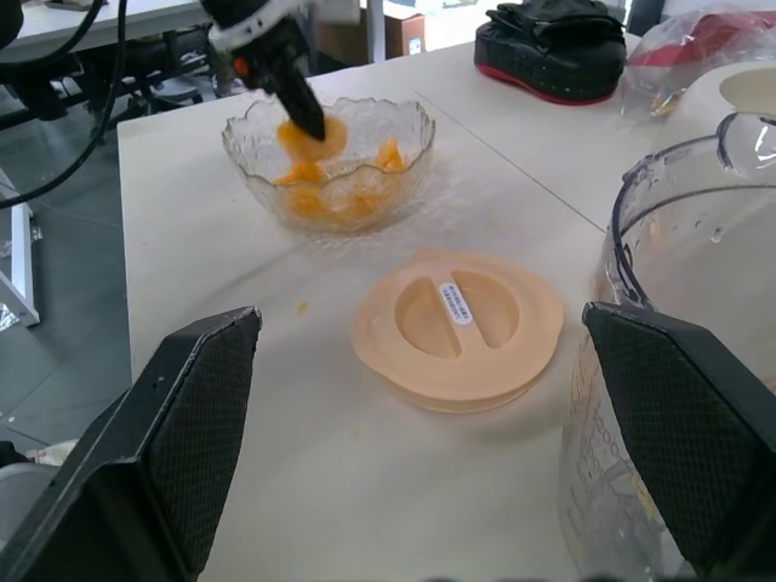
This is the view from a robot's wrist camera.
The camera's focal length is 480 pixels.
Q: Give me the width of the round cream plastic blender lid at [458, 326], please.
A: 12.6 cm
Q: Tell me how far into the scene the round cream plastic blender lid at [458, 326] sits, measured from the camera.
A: 29.9 cm
